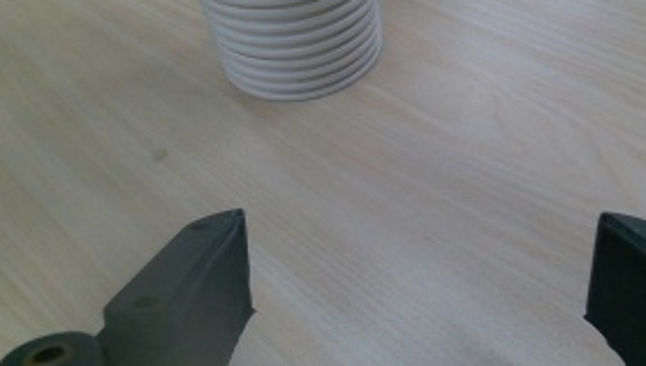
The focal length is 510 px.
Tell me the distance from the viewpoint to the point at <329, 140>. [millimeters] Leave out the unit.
193
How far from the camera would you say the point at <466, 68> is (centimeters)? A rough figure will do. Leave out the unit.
21
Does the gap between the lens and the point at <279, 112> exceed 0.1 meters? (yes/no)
Yes
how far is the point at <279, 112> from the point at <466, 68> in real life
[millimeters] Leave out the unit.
80
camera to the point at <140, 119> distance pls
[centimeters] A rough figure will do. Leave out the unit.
22
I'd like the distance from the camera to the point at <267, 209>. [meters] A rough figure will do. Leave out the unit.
0.18
